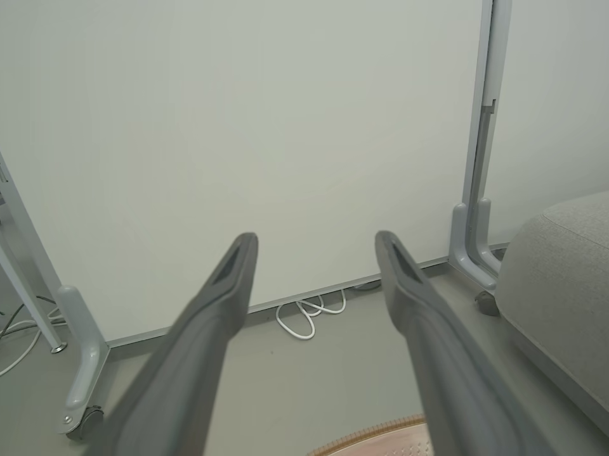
### depth check: the spot at pixel (69, 169) vs the spot at pixel (491, 206), which is farther
1. the spot at pixel (491, 206) 2. the spot at pixel (69, 169)
1

### Where along the depth axis is the spot at pixel (518, 25), counting from the camera?
1. 33.4cm 2. 63.6cm 3. 17.6cm 4. 121.0cm
2

### From this vantage point, how far off is the spot at pixel (65, 69)?
1. 51.5cm 2. 189.3cm 3. 98.8cm
1

### Figure out whether the spot at pixel (344, 190) or the spot at pixel (33, 62) is nearer the camera.
1. the spot at pixel (344, 190) 2. the spot at pixel (33, 62)
2

### The spot at pixel (254, 78): more than 30cm from the lens or not?
1. Yes 2. No
1

### Estimate the true distance between the spot at pixel (491, 206) and the spot at pixel (69, 169).
1. 100.2cm 2. 46.5cm
1

